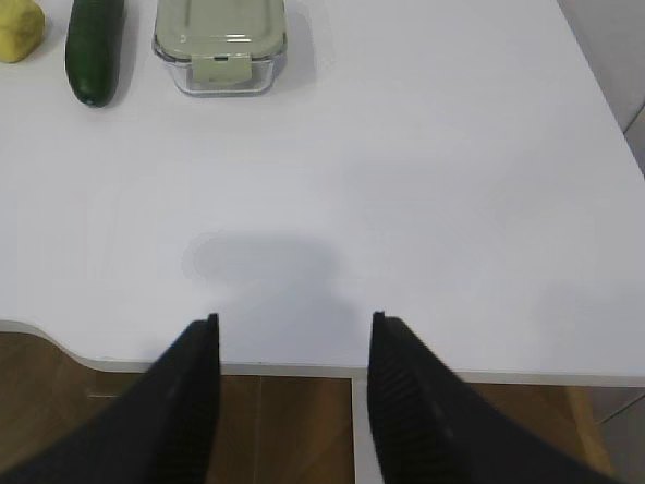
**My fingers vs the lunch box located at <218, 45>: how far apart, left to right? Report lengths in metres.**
Close to 0.05 m left.

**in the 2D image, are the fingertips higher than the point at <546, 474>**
Yes.

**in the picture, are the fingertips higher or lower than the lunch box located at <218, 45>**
The fingertips are lower in the picture.

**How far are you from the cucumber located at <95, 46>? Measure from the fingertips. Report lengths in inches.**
Close to 16 in.

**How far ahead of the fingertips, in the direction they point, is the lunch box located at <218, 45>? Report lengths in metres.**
Approx. 0.34 m.

